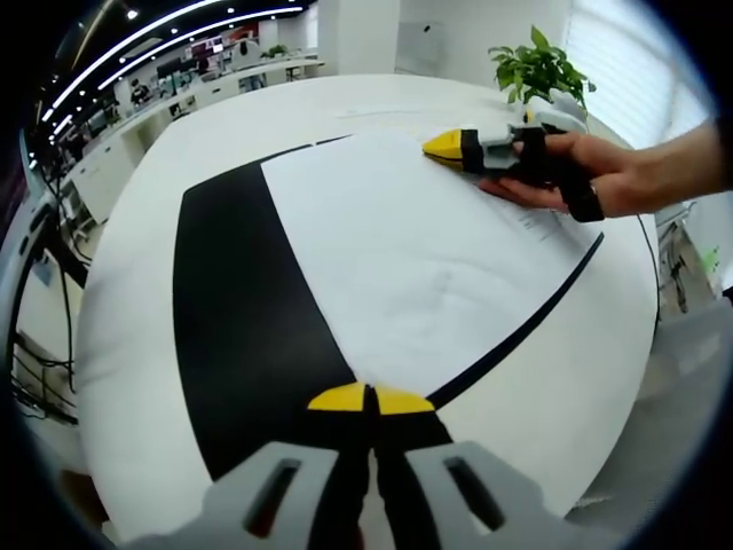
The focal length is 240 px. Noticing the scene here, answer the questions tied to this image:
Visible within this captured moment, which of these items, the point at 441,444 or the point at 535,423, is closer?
the point at 441,444

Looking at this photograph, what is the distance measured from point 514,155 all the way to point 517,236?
0.253ft

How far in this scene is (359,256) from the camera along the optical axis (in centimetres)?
17.3

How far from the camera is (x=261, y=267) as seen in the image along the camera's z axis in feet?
0.548

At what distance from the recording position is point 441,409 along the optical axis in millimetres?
117

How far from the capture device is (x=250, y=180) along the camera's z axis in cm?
23.5

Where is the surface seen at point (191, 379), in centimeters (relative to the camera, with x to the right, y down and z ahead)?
(-11.5, 6.8, 11.5)

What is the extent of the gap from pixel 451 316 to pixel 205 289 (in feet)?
0.584

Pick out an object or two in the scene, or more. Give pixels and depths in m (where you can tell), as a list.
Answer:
- page (411, 252): 0.175 m
- black cover (228, 321): 0.141 m
- plant (538, 69)

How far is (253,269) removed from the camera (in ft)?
0.542

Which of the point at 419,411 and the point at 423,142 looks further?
the point at 423,142

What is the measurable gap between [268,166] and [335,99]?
0.348 m

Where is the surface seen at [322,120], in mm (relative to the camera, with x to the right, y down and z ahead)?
(-80, -264, 347)

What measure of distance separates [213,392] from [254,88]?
4.811 metres

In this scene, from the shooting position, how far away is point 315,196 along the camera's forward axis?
21.2 centimetres

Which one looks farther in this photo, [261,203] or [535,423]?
[261,203]

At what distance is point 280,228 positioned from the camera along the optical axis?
19.0cm

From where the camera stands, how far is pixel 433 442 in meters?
0.065
